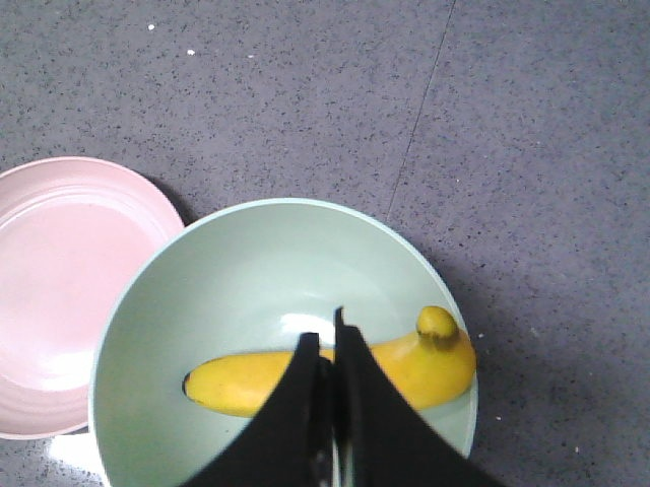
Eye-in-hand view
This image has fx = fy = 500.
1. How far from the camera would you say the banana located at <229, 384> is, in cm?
30.0
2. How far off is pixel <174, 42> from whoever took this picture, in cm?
44.6
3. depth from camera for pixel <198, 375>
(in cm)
30.8
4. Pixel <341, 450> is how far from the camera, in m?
0.096
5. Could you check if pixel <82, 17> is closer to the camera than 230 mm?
No.
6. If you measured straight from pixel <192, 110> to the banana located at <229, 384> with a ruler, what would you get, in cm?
23.5
